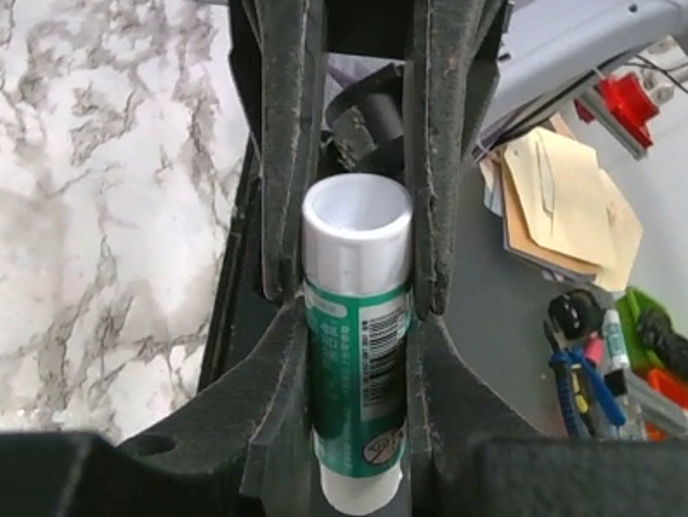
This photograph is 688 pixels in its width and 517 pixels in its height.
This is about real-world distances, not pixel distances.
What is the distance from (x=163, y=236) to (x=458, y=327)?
308mm

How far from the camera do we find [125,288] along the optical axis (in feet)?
1.398

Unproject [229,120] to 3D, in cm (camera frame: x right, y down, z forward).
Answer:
(-9.4, -11.4, 56.6)

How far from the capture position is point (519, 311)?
0.750 meters

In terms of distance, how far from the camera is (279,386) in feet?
0.318

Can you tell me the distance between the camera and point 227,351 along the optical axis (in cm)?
45.3

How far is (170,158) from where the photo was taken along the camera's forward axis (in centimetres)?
50.1

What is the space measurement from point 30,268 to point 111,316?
0.052 m

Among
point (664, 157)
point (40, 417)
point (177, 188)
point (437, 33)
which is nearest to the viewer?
point (437, 33)

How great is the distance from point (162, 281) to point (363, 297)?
0.353 metres

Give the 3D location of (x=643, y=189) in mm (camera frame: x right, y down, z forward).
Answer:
(1249, -284, 2732)

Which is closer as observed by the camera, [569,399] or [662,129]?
[569,399]

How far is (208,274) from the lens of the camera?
18.68 inches

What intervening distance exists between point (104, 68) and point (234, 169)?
11.8 cm

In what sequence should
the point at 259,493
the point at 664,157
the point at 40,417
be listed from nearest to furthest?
1. the point at 259,493
2. the point at 40,417
3. the point at 664,157

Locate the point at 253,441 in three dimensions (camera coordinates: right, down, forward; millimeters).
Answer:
(-10, 20, 76)

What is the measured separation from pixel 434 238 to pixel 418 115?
21 mm

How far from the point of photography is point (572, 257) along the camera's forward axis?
31.69 inches

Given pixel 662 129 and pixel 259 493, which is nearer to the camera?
pixel 259 493

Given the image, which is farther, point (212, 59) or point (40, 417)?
point (212, 59)

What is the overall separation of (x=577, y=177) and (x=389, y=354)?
838 millimetres

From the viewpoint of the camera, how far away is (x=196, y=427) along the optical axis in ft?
0.268

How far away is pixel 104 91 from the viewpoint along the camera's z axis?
488mm
